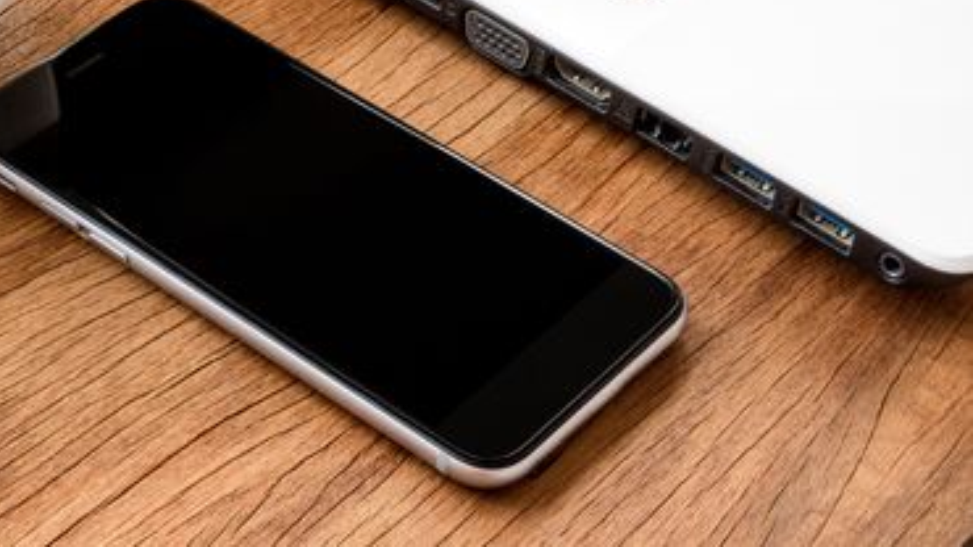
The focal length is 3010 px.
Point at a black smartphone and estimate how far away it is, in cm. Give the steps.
Pixel: (327, 237)
Edges: (22, 74), (616, 390)
Span in the image = √((616 - 22)² + (390 - 74)²) = 673 px
Real span ≈ 13.6 cm
Distance = focal length · real span / span in the image = 3010 · 13.6 / 673 = 60.8 cm
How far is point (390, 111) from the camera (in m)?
0.65
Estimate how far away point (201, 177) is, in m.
0.62
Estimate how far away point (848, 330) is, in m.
0.60
